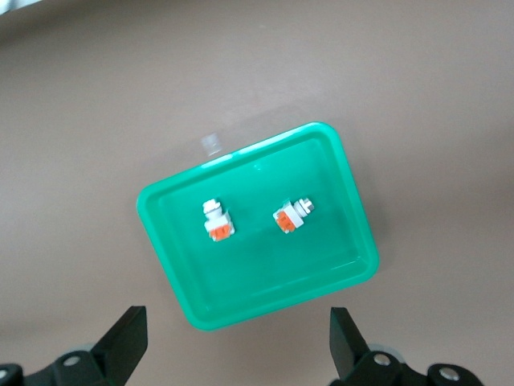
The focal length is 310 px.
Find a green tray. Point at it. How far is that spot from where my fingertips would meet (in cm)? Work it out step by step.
Where the fingertips would meet: at (239, 314), depth ≈ 16.4 cm
Green tray: at (261, 271), depth ≈ 54.3 cm
Ahead = object depth − fingertip depth = 54.3 − 16.4 = 37.9 cm
Right of the fingertips ≈ 1.4 cm
Down from the fingertips ≈ 6.8 cm
Straight-line distance = √(ahead² + right² + down²) = √(37.9² + 1.4² + 6.8²) = 38.5 cm
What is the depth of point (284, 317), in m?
0.56
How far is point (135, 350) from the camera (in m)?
0.14
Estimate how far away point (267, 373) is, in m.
0.59
